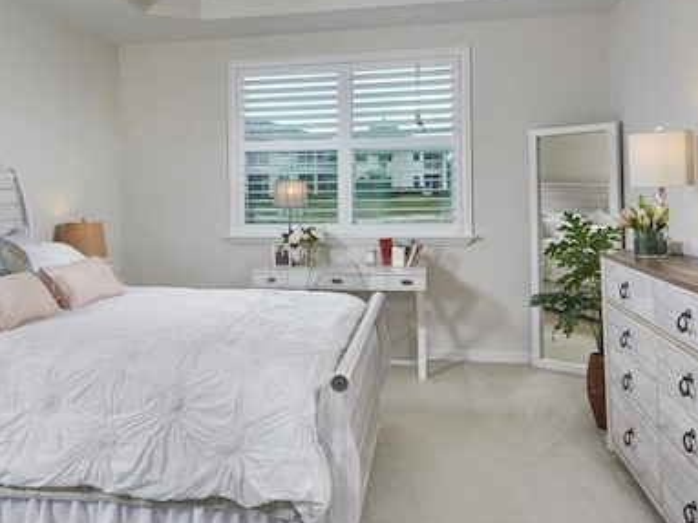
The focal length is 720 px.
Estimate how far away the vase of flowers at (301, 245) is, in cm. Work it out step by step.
Edges: (303, 225), (303, 265)
True span ~ 30.6 cm
Apparent span = 265 - 225 = 40 px
Distance = focal length * true span / apparent span = 720 * 30.6 / 40 = 550.8 cm
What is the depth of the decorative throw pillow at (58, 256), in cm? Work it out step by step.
Edges: (30, 267), (85, 254)
True span ~ 30.4 cm
Apparent span = sqrt((85 - 30)**2 + (267 - 254)**2) = 57 px
Distance = focal length * true span / apparent span = 720 * 30.4 / 57 = 384.0 cm
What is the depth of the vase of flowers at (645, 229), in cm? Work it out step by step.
Edges: (642, 194), (642, 256)
True span ~ 27.8 cm
Apparent span = 256 - 194 = 62 px
Distance = focal length * true span / apparent span = 720 * 27.8 / 62 = 322.8 cm
